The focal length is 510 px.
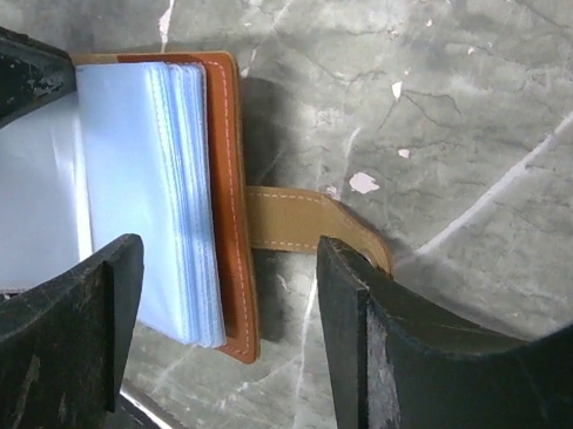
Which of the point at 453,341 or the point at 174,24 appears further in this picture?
the point at 174,24

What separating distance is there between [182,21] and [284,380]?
0.132 m

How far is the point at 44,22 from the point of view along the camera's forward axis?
200 millimetres

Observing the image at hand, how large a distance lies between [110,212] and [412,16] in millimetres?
125

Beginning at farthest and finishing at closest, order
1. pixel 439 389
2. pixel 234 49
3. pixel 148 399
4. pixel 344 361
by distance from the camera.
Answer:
pixel 148 399
pixel 234 49
pixel 344 361
pixel 439 389

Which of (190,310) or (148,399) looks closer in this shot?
(190,310)

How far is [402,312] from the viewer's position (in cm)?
8.9

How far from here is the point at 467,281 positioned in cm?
14.7

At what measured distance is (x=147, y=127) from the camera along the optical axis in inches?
6.25

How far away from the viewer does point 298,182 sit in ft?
0.536

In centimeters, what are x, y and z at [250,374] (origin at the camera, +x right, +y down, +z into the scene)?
(-1.4, 6.0, 19.5)

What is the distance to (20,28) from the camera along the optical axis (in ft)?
0.683

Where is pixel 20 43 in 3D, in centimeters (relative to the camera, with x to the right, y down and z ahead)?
(-9.4, -6.0, 17.0)

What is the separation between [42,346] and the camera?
0.077 metres

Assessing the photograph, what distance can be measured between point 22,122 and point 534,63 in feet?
0.597

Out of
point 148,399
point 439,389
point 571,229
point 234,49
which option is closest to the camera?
point 439,389

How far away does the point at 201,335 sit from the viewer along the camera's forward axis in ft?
0.557

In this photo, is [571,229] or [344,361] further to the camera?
[571,229]

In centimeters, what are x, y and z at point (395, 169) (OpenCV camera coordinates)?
(3.1, -1.3, 14.7)

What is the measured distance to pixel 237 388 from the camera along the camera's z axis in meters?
0.201

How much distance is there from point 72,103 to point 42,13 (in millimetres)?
44

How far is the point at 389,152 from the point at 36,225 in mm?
148

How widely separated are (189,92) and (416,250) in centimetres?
8.1
